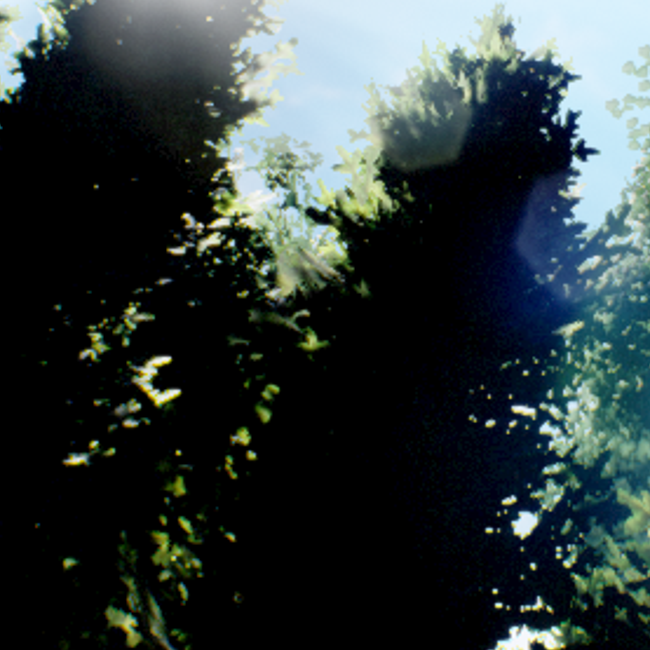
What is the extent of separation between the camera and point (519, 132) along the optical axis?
898 cm

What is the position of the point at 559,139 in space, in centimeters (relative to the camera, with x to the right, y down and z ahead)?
(295, -232, 896)

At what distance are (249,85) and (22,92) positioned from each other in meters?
3.20

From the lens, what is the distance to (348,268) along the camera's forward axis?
27.2 feet

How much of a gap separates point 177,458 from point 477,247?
135 inches

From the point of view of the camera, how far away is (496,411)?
7774 millimetres

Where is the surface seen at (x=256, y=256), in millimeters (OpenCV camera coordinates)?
(-2465, -2807, 30595)

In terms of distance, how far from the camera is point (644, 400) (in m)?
19.2

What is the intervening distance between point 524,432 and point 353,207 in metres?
2.86

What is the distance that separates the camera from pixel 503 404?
765 cm

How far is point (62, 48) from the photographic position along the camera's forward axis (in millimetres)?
11533

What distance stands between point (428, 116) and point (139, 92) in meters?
4.58

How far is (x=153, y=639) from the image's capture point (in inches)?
263

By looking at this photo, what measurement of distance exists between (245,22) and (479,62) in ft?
15.5

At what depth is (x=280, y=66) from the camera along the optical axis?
12.1 meters

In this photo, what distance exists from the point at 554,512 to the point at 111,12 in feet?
29.3

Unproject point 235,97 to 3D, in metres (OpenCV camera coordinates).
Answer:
(-1.42, -3.71, 12.29)

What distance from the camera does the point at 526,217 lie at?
7.89 metres
